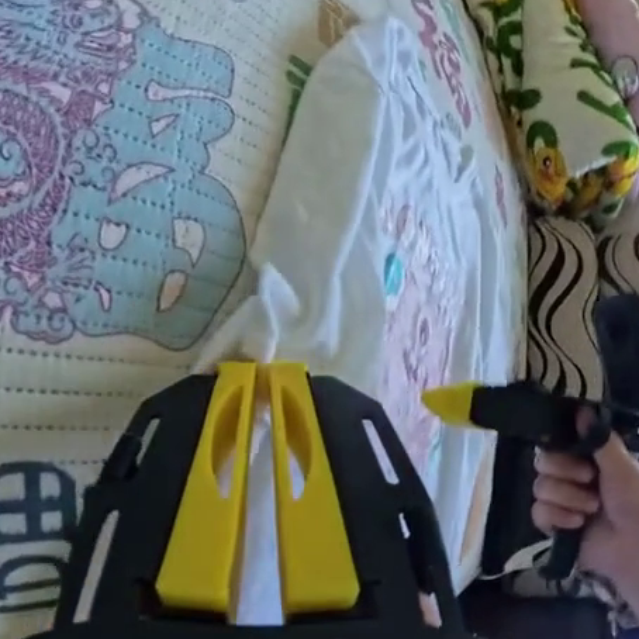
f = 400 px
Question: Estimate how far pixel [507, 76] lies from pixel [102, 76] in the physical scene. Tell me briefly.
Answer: In the real scene, pixel [102, 76] and pixel [507, 76] are separated by 1107 mm, point to point.

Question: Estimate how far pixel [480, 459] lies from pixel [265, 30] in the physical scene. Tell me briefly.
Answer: In the real scene, pixel [265, 30] and pixel [480, 459] are separated by 613 mm, point to point.

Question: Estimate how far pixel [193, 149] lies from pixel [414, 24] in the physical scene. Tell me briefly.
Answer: In the real scene, pixel [414, 24] and pixel [193, 149] are separated by 448 mm, point to point.

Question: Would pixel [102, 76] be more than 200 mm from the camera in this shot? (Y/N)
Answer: N

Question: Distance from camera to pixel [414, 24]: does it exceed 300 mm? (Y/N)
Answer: Y

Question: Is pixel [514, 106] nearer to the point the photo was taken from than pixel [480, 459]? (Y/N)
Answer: N

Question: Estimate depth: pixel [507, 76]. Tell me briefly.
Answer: The z-distance from the camera to pixel [507, 76] is 896 mm.

